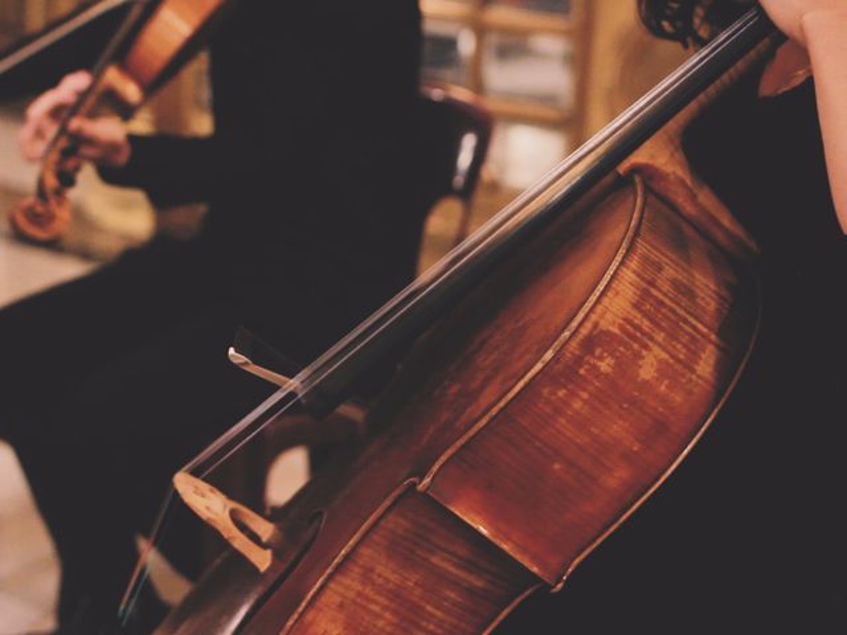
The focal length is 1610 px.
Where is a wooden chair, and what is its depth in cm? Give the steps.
Position in the image: (453, 147)
Edges: (450, 86), (457, 244)
Span in pixels = sqrt((457 - 450)^2 + (244 - 86)^2) = 158 px
True span ≈ 28.0 cm
Depth = focal length * true span / span in pixels = 1610 * 28.0 / 158 = 285.3 cm
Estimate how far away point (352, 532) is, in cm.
200.3
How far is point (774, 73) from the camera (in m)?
2.09
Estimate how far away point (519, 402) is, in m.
1.97
